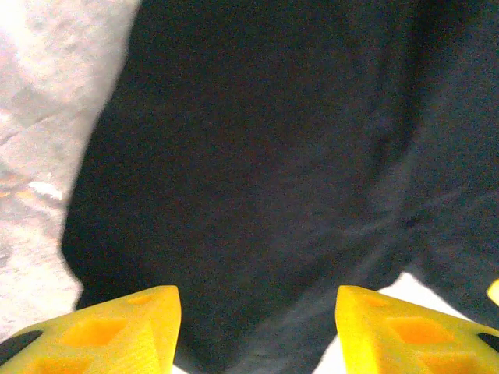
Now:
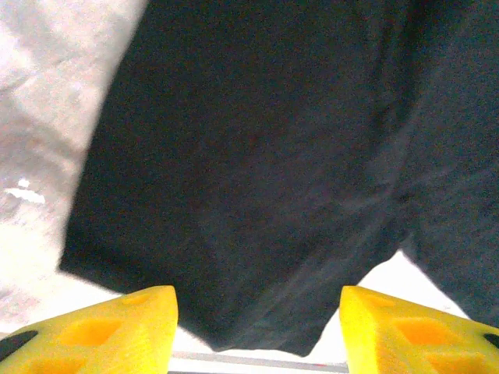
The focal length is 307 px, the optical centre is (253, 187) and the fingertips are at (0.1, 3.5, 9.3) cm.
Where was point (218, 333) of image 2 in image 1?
[211, 366]
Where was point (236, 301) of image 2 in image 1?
[232, 328]
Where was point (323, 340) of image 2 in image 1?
[324, 363]
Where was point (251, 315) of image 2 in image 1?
[247, 343]
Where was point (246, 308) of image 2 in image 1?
[242, 336]
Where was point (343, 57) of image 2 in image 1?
[339, 88]
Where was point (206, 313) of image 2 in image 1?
[200, 342]
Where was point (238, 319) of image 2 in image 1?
[234, 348]
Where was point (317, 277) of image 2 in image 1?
[319, 305]
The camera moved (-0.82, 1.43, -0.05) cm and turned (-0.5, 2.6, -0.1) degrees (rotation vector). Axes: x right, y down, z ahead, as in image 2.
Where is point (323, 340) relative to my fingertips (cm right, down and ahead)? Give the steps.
Match in image 1: (324, 363)
Lens distortion: too large to triangulate
Depth ≈ 24.2 cm
Right of the camera ≈ 5.6 cm
Down from the camera ≈ 12.2 cm
From the fingertips = (right, down, depth) - fingertips = (5.6, 12.2, 24.2) - (0.1, 3.5, 9.3) = (5.5, 8.7, 14.9) cm
Between the fingers? no
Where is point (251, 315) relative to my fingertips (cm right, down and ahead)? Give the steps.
Match in image 1: (247, 343)
Lens distortion: small
Corrected for the turn = (247, 343) rotated by (0.5, -2.6, 0.1) degrees = (233, 340)
Shift in y = 340 - 315 = 25 px
Pixels from centre = 340 - 187 = 153 px
Depth = (focal length · move down - pixels from centre · move ahead) / shift = (307 · 1.43 - 153 · (-0.05)) / 25 = (439.01 - (-7.65)) / 25 = 446.66 / 25 = 17.9 cm
Right of the camera = (x - centre x) · depth / focal length = (251 - 253) · 17.9 / 307 = -0.1 cm
Down from the camera = (y - centre y) · depth / focal length = (315 - 187) · 17.9 / 307 = 7.5 cm
From the fingertips = (right, down, depth) - fingertips = (-0.1, 7.5, 17.9) - (0.1, 3.5, 9.3) = (-0.2, 4.0, 8.6) cm
Between the fingers? no
